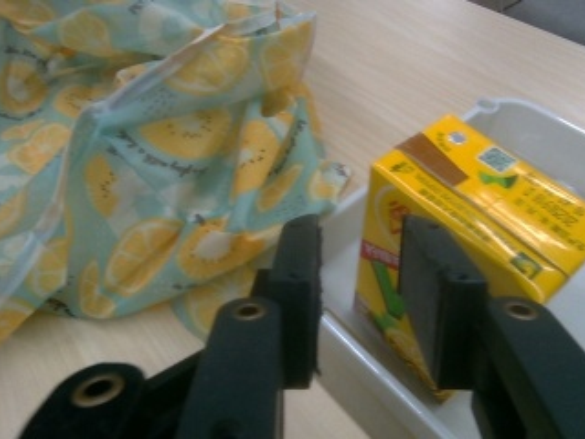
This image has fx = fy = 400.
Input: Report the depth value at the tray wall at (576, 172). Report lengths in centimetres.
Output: 25.3
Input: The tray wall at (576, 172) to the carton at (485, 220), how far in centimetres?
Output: 19.9
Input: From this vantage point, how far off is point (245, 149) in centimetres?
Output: 20.2
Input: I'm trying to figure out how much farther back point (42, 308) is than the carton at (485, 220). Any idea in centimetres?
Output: 10.9
